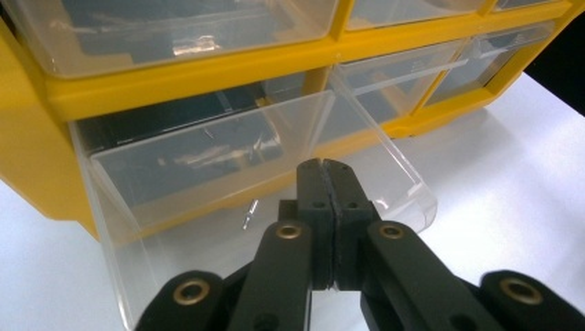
Distance of point 60,35 relative to point 420,206 (inches)? Just the number.
Answer: 5.4
Camera-to-point 60,35 range (inches)? Just the number.
Answer: 3.6
Tell me the distance from the viewpoint to point 76,115. I need it in inches. Just the number.
Answer: 4.1
Next: point 489,68 or point 427,84, which is closer to the camera?
Answer: point 427,84
What is the direct line distance between point 305,211 and point 468,231 (inches)? Just the number.
Answer: 8.7
Please report the distance between the lens and point 420,206. I need it in inches. Just the number.
Answer: 4.7
Work out how far point 305,211 is from the camera's viewpoint. I need it in inches. Just the number.
Answer: 3.1
Tell me how far into the scene point 468,231 sits, measured from the camera. I need it in inches. Just the number.
Answer: 9.6
